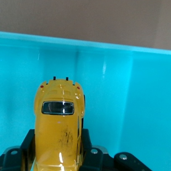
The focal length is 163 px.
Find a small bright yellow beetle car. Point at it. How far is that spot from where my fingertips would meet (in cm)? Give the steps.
Where the fingertips would meet: at (58, 137), depth: about 16.4 cm
Small bright yellow beetle car: at (59, 133), depth: about 12.7 cm
Forward = object depth - fingertip depth = 12.7 - 16.4 = -3.7 cm
Right of the fingertips: about 0.3 cm
Down from the fingertips: about -1.7 cm
Straight-line distance = sqrt(forward^2 + right^2 + down^2) = sqrt((-3.7)^2 + 0.3^2 + (-1.7)^2) = 4.1 cm
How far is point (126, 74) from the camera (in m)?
0.27
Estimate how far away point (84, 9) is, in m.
0.23
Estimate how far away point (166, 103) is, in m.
0.22
